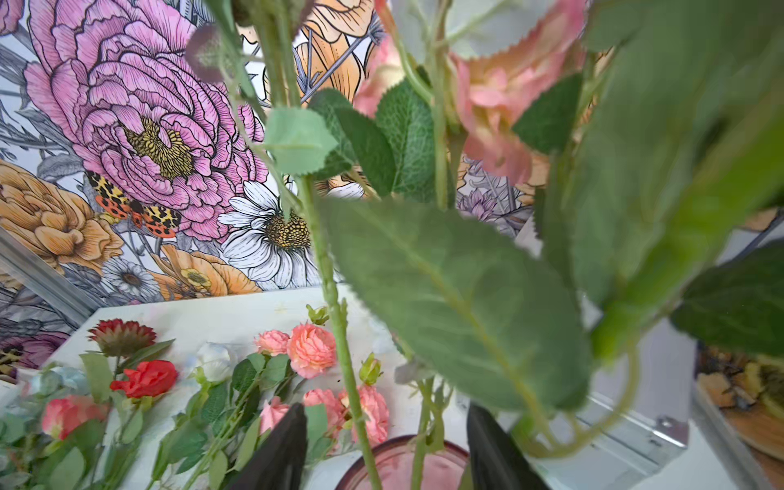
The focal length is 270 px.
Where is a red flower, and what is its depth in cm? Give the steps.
Position in the image: (153, 378)
Opposite edges: (141, 362), (146, 395)
Apparent span = √((146 − 141)² + (395 − 362)²) = 33 px
Real span ≈ 5.1 cm
Distance from the camera = focal length × real span ÷ apparent span = 270 × 5.1 ÷ 33 = 41.7 cm
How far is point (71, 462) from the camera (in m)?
0.39
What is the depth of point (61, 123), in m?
0.42
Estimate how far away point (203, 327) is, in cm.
57.2
